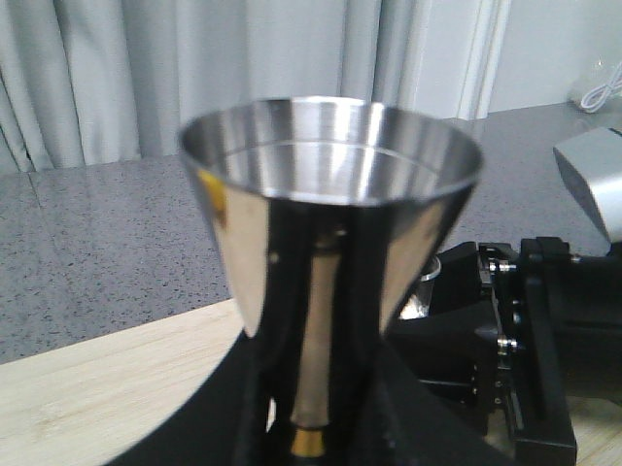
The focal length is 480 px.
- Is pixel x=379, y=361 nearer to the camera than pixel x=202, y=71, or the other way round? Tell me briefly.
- That's pixel x=379, y=361.
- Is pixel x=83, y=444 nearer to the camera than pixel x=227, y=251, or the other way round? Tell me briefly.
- That's pixel x=227, y=251.
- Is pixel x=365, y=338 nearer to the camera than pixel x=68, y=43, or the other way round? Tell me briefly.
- That's pixel x=365, y=338.
